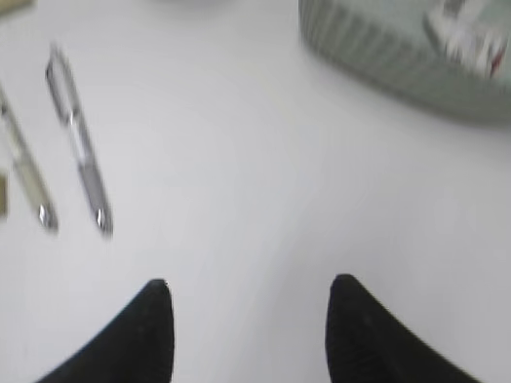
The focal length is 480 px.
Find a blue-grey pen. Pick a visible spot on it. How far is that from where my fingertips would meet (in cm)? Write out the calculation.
Where the fingertips would meet: pixel (253, 316), depth ~ 12.1 cm
Blue-grey pen: pixel (59, 78), depth ~ 32.5 cm
Ahead = object depth - fingertip depth = 32.5 - 12.1 = 20.4 cm
Right of the fingertips ~ -13.3 cm
Down from the fingertips ~ -11.8 cm
Straight-line distance = sqrt(ahead**2 + right**2 + down**2) = sqrt(20.4**2 + (-13.3)**2 + (-11.8)**2) = 27.1 cm
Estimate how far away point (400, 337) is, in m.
0.090
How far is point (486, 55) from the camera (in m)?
0.366
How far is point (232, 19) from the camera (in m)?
0.349
